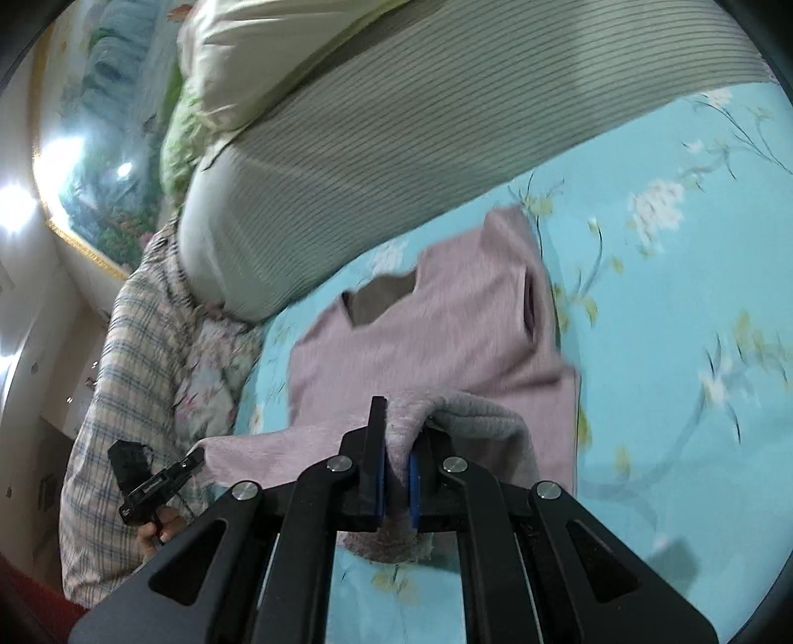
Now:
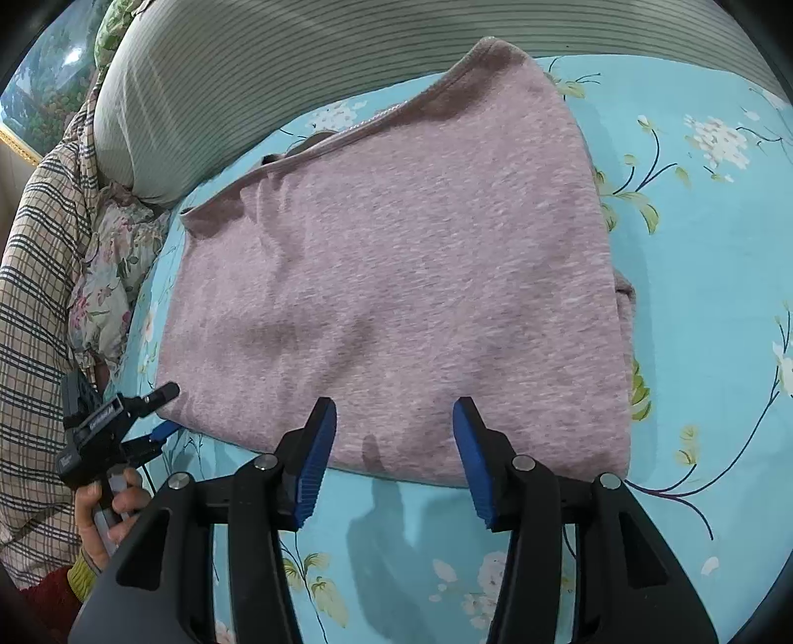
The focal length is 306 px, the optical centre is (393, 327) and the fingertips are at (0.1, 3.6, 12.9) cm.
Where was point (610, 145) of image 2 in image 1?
[566, 259]
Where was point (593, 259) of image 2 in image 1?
[546, 361]
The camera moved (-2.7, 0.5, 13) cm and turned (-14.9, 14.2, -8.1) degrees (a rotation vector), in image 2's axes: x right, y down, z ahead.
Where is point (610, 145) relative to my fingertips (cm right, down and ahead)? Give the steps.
Match in image 1: (566, 259)
Lens distortion: too large to triangulate
Depth by eye ≈ 13.2 cm
Right of the camera ≈ 13.9 cm
Down from the camera ≈ -11.6 cm
Offset = (right, down, depth) - fingertips = (13.9, -11.6, 13.2) - (0.1, 3.6, 12.9) = (13.8, -15.2, 0.3) cm
Would the fingertips close on that exact spot? no
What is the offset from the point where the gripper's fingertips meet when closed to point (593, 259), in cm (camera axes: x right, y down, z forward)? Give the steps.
Match in image 1: (546, 361)
Lens distortion: too large to triangulate
Depth by eye ≈ 11.0 cm
Right of the camera ≈ 8.7 cm
Down from the camera ≈ -2.9 cm
Offset = (right, down, depth) - fingertips = (8.7, -2.9, 11.0) - (0.1, 3.6, 12.9) = (8.6, -6.5, -1.9) cm
Would the fingertips close on that exact spot? no
